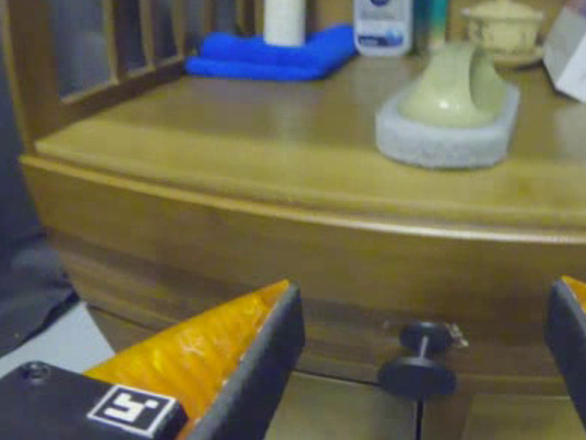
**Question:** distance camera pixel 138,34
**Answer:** Around 402mm

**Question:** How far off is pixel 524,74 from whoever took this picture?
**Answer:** Around 380mm

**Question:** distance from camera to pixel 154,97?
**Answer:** Around 385mm

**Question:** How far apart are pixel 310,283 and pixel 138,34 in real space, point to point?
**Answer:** Around 309mm

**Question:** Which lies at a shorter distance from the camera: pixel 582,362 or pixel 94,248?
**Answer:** Pixel 582,362

